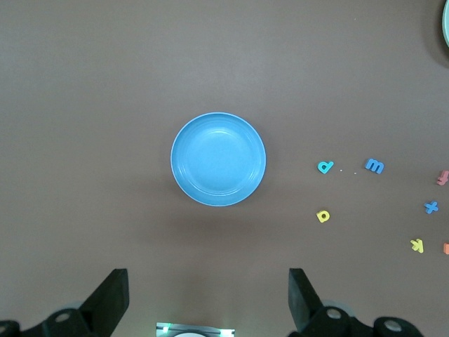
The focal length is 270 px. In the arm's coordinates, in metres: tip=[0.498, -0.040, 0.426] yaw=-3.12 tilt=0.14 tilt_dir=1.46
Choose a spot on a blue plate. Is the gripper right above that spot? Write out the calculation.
Blue plate: at (219, 159)
Spot straight below the gripper: (225, 156)
Offset right in the picture ≈ -0.013 m
Offset up in the picture ≈ -0.008 m
Picture right, in the arm's axes = (cos(yaw), sin(yaw)) = (cos(-3.12), sin(-3.12)) = (-1.000, -0.022)
Picture up, in the arm's axes = (-sin(yaw), cos(yaw)) = (0.022, -1.000)
Move = offset right × picture right + offset up × picture up = -0.013 × (-1.000, -0.022) + (-0.008) × (0.022, -1.000) = (0.013, 0.008) m
New position = tip + move = (0.498, -0.040) + (0.013, 0.008) = (0.511, -0.032) m
Length of the move = √(0.013² + 0.008²) = 0.015 m
Lined up (within 0.02 m)? 0.015 < 0.02, so yes
